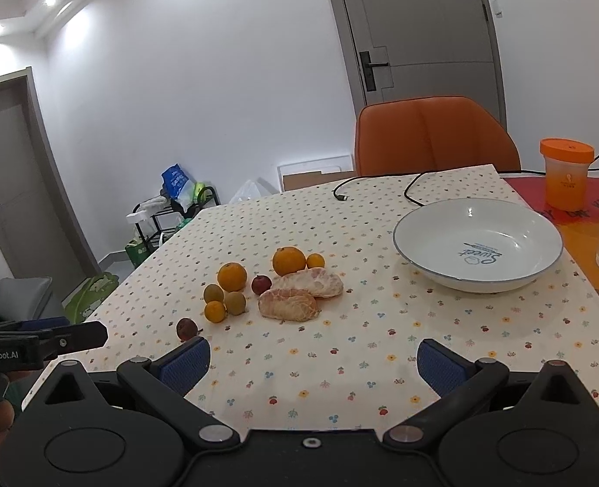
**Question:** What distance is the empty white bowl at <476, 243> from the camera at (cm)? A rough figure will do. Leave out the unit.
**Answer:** 38

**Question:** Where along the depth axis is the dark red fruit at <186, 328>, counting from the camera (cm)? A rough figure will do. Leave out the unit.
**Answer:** 34

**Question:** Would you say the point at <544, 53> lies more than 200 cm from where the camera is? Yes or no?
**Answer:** No.

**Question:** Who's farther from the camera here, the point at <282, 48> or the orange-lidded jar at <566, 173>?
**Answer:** point at <282, 48>

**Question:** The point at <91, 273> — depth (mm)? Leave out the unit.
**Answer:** 2553

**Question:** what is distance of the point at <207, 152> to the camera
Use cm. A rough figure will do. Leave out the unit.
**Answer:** 208

